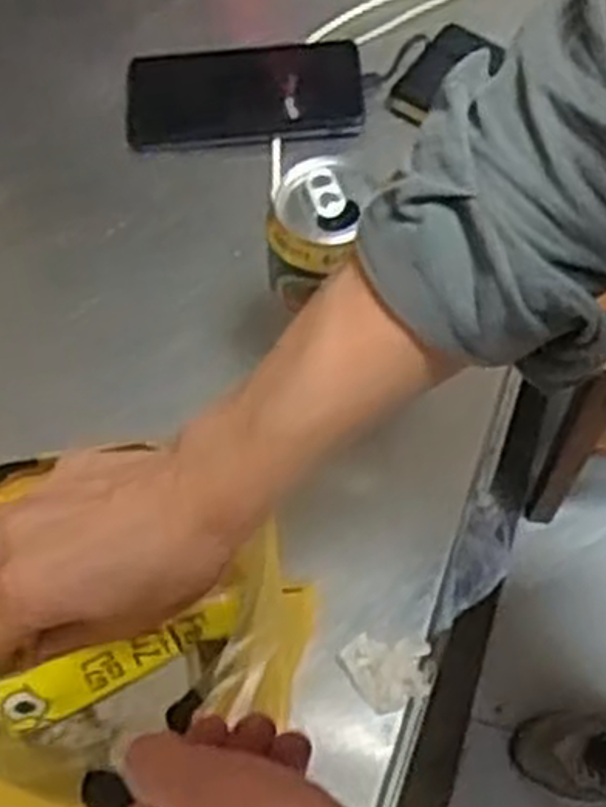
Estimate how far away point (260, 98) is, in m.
0.77
